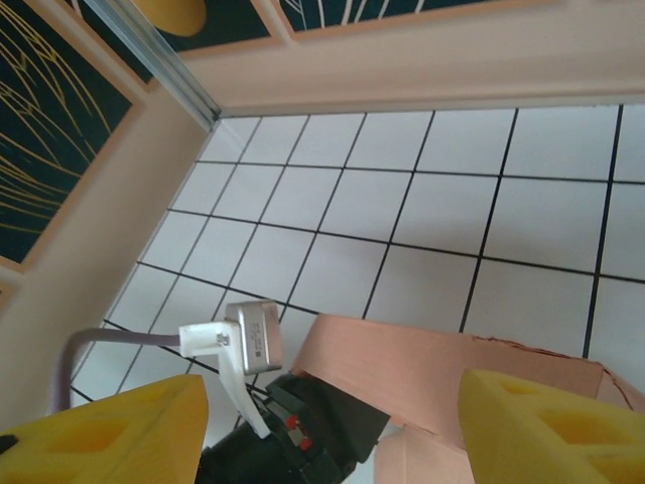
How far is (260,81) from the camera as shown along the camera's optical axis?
0.660 metres

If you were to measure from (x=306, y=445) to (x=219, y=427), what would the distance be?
0.261 meters

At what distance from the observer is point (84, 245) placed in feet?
2.062

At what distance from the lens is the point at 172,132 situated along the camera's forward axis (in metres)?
0.739

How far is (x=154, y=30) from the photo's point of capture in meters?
0.646

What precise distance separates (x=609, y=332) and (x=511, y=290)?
0.081 meters

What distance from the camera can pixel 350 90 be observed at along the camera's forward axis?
23.42 inches

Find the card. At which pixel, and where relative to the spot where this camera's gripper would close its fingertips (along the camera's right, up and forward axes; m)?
(443, 368), offset (0.045, -0.012, 0.059)

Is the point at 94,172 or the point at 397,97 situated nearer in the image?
the point at 397,97

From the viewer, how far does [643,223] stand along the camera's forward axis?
0.353 meters

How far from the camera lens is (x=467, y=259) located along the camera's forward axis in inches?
16.03

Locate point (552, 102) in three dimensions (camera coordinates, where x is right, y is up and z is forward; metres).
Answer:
(0.263, 0.164, 0.449)

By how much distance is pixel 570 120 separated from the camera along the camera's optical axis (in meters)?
0.430

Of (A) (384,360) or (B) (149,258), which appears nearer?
(A) (384,360)

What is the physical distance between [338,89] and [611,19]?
13.38 inches

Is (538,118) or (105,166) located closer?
(538,118)

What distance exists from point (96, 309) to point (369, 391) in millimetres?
589

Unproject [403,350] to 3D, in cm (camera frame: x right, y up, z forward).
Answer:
(3.6, -4.6, 17.7)
